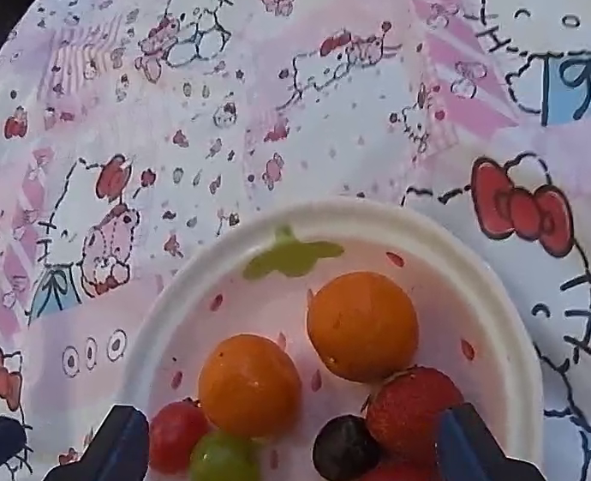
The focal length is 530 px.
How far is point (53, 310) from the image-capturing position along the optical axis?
31.1 cm

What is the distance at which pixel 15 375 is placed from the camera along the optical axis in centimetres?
30.3

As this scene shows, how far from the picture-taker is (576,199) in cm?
17.1

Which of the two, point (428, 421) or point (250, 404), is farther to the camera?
point (250, 404)

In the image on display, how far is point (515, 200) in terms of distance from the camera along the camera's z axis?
0.189 m

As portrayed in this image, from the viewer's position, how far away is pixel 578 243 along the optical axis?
171mm

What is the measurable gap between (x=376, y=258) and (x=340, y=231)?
0.020 m

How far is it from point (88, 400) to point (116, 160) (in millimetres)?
170

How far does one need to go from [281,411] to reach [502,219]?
11.6cm

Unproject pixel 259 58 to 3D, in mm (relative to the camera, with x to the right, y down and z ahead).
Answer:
(-23, -119, 331)

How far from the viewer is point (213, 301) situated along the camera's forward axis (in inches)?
10.18

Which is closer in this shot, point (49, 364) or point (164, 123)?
point (49, 364)

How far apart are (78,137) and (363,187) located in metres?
0.272

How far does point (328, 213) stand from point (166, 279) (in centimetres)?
9.9

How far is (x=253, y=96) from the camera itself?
31.3 centimetres

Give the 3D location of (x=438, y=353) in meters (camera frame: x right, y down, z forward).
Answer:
(0.056, 0.043, 0.197)

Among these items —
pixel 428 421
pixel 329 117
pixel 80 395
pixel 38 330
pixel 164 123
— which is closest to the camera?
pixel 428 421

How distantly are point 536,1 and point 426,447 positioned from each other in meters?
0.211

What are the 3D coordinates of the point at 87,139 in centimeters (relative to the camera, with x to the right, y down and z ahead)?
(-16.4, -8.2, 39.3)

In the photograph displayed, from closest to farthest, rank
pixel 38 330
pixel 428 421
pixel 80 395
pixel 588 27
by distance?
pixel 428 421
pixel 588 27
pixel 80 395
pixel 38 330

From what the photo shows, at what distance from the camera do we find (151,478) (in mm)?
233

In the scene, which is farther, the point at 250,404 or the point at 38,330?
the point at 38,330

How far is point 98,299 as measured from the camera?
29.6cm
